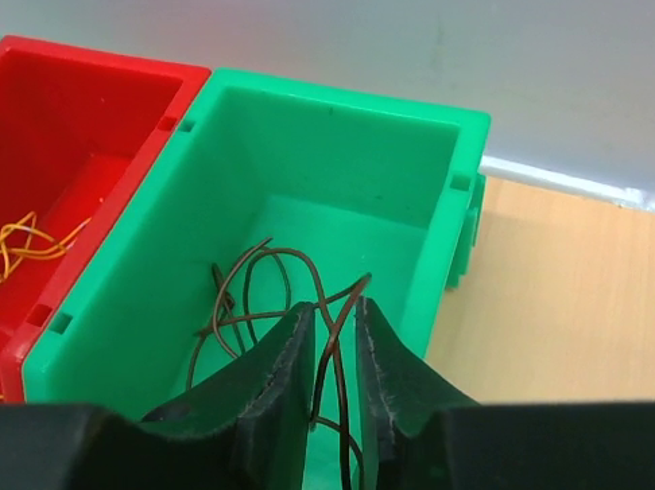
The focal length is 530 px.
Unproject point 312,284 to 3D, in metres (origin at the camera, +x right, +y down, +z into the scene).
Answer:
(-0.007, 0.019, 0.257)

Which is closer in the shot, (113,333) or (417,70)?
(113,333)

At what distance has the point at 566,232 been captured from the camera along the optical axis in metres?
0.255

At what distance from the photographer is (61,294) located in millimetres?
184

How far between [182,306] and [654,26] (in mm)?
216

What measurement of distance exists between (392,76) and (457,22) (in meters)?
0.048

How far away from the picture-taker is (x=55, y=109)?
0.286 metres

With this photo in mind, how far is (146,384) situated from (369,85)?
0.179 metres

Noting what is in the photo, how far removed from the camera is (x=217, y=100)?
22.3cm

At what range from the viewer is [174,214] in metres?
0.211

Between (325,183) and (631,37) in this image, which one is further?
(325,183)

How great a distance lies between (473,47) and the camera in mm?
230

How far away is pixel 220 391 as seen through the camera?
0.280ft

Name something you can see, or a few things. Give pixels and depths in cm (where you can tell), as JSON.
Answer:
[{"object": "dark cable", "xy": [256, 272]}, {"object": "green bin", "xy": [337, 152], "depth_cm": 23.5}]

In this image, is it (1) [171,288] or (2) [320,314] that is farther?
(2) [320,314]

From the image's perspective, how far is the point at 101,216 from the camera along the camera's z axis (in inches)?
7.86

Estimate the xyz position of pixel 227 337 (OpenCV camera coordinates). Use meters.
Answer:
(-0.046, 0.043, 0.249)

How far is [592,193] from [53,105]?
284mm
